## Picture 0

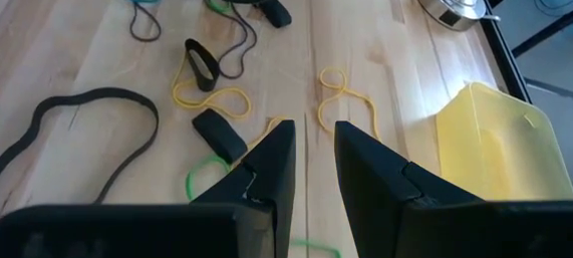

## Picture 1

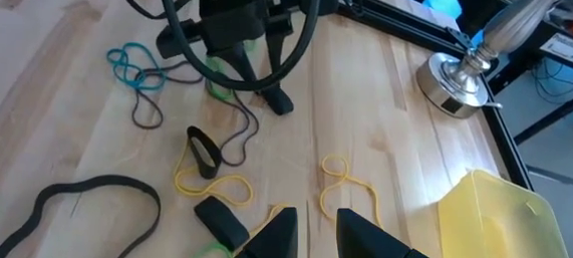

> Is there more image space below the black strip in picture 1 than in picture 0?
no
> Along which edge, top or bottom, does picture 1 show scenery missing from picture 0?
top
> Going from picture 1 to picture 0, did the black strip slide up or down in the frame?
up
